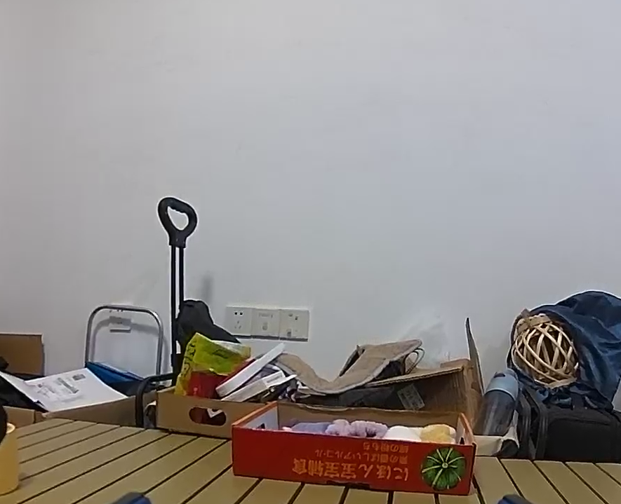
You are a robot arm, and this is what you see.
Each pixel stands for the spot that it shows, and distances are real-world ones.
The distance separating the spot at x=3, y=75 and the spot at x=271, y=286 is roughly 1.63 meters.
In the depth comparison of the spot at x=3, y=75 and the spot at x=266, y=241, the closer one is the spot at x=266, y=241.
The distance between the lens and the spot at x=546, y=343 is 1.19 meters.
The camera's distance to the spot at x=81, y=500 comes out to 0.52 meters.
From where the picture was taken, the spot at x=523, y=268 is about 1.40 meters away.
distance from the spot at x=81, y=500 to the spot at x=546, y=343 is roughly 1.10 meters
